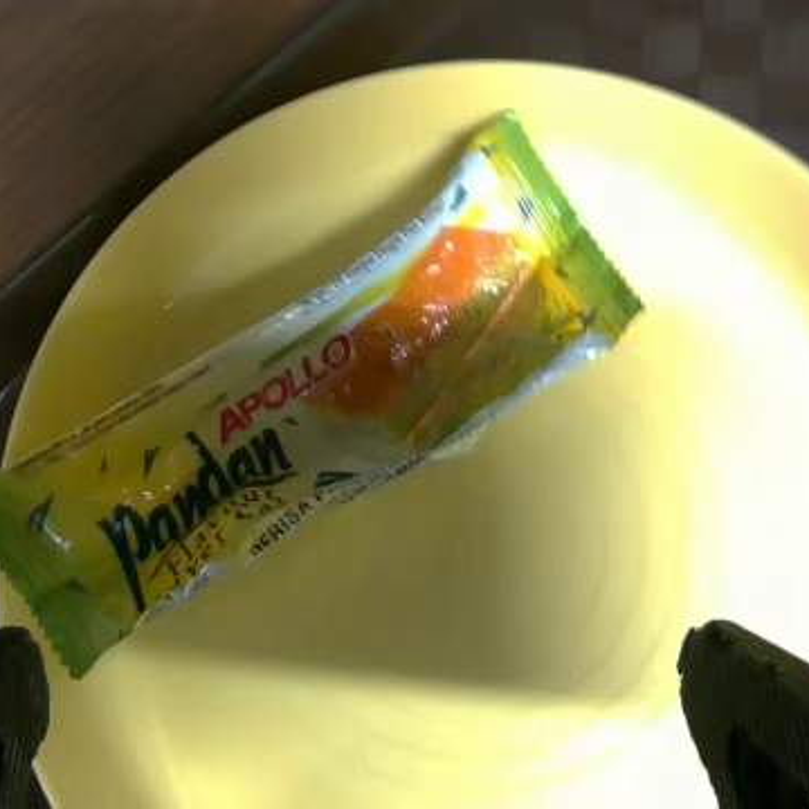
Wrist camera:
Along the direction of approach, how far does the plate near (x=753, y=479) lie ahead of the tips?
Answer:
54mm
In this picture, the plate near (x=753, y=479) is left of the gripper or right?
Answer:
right
